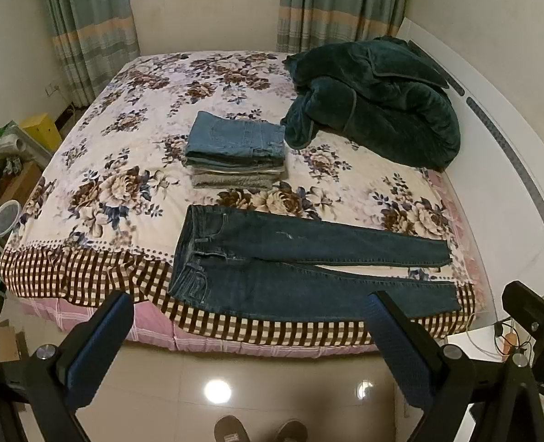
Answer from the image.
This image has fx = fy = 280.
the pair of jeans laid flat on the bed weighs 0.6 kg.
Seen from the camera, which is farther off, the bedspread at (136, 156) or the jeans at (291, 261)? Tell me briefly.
That's the bedspread.
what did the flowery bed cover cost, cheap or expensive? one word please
unknown
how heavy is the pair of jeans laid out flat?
it weighs 0.6 kg.
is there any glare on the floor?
yes, bright light reflections
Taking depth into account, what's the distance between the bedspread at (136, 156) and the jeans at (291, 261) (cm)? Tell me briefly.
It comes to 73.0 centimeters.
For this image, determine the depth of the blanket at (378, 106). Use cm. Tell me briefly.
Roughly 108.1 centimeters.
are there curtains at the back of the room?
yes, there are
